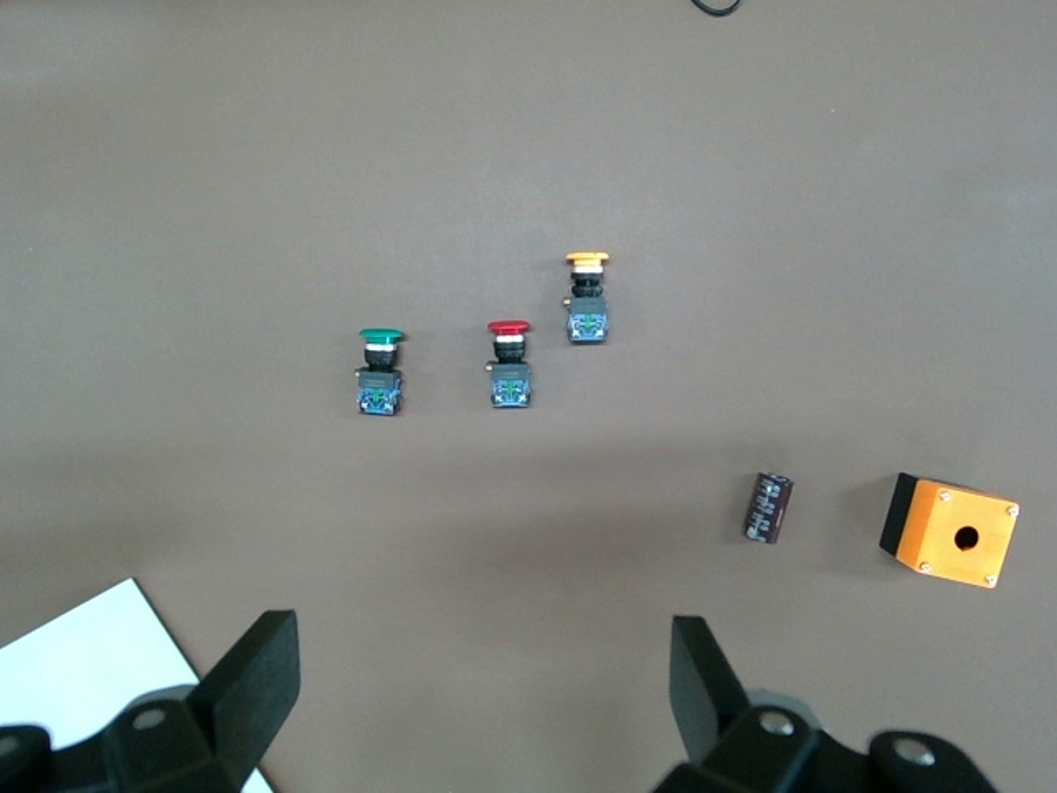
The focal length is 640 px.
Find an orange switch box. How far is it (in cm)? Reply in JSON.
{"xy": [945, 529], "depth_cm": 55.3}
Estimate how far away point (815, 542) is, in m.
0.618
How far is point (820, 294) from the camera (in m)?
0.592
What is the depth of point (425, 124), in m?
0.588
